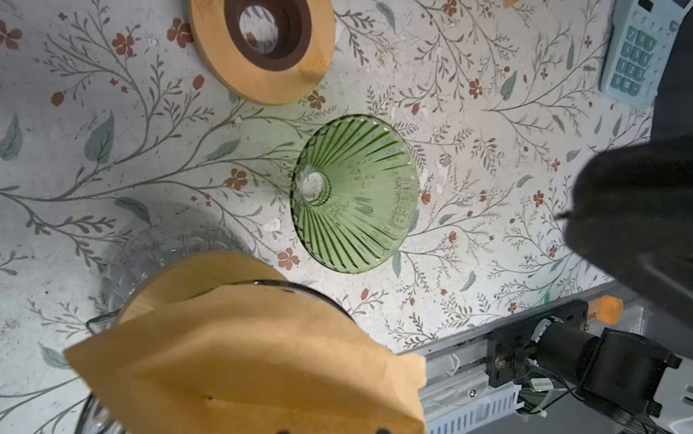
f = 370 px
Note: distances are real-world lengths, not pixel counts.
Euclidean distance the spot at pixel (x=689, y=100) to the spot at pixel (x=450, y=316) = 530mm
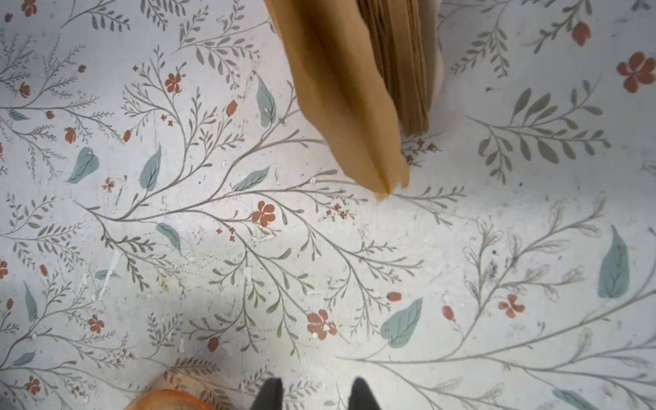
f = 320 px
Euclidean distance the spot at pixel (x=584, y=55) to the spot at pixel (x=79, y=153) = 329mm
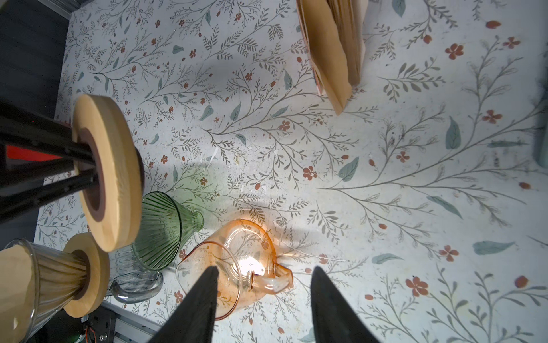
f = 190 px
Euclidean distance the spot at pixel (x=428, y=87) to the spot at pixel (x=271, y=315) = 334mm
